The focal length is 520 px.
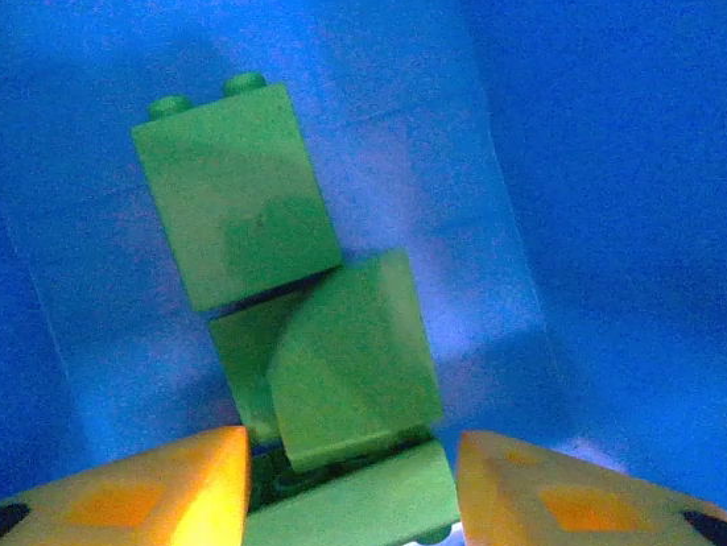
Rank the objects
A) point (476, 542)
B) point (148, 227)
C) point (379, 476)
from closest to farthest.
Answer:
point (476, 542), point (379, 476), point (148, 227)

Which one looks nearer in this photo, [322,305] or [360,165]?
[322,305]

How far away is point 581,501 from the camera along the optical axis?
0.228ft

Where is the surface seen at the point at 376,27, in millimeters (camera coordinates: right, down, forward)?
(3, -64, 132)

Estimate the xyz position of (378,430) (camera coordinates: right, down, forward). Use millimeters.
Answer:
(3, 29, 94)

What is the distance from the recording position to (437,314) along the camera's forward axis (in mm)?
138

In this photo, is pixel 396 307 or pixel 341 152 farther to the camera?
pixel 341 152

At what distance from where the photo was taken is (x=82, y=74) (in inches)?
4.86

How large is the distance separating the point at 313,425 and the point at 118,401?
64 millimetres

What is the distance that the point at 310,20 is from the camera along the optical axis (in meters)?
0.130

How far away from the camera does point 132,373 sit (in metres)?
0.128

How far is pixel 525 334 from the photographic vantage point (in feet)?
0.465

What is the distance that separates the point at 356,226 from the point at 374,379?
0.051 metres

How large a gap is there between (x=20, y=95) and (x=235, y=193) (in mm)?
68

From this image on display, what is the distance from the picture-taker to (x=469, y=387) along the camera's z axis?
14.0cm

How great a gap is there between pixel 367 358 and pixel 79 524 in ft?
0.165

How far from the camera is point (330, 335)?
0.306 feet

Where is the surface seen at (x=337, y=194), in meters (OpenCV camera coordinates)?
(-0.007, -0.020, 0.133)

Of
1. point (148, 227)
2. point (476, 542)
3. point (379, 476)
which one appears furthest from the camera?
point (148, 227)

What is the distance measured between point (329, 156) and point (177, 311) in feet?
0.182

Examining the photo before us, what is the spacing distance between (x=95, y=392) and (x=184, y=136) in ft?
0.230

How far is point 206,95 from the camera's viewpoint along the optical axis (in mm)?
127
